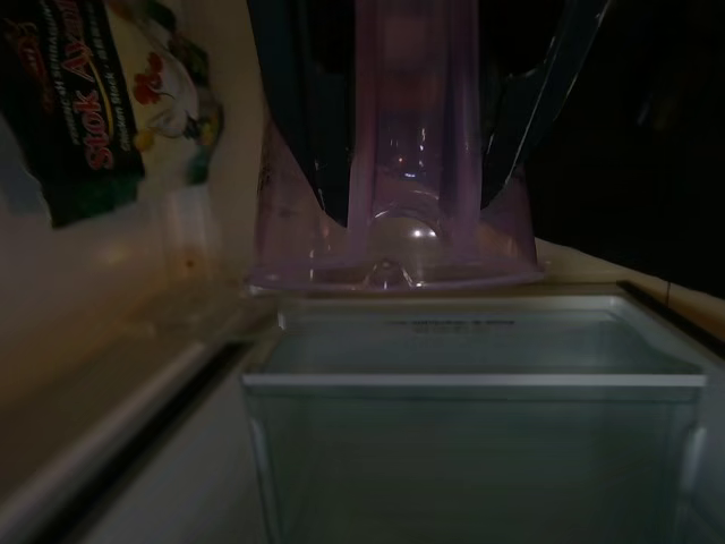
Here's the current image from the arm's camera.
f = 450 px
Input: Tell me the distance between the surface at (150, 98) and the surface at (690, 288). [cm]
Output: 74.1 cm.
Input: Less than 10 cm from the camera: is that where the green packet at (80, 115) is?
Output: No.
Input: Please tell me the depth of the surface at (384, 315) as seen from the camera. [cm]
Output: 62.6 cm.
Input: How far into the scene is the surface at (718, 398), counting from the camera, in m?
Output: 0.381 m.
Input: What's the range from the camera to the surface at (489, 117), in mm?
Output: 75 mm.
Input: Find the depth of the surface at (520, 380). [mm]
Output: 420 mm.
